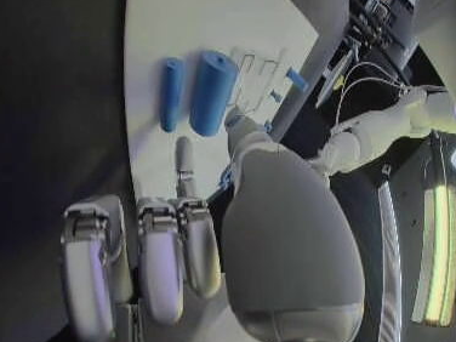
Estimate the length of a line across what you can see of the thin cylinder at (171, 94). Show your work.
Actual span: about 4.9 cm
Opposite edges: (168, 132), (174, 59)
Apparent span = sqrt((174 - 168)^2 + (132 - 59)^2) = 73 px
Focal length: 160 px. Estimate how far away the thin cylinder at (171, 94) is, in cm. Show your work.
Distance from the camera = focal length * actual span / apparent span = 160 * 4.9 / 73 = 10.7 cm
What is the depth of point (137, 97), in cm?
10.5
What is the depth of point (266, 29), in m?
0.15
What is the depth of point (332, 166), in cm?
38.3
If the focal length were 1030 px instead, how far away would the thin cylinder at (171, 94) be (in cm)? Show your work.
Distance from the camera = focal length * actual span / apparent span = 1030 * 4.9 / 73 = 69.1 cm
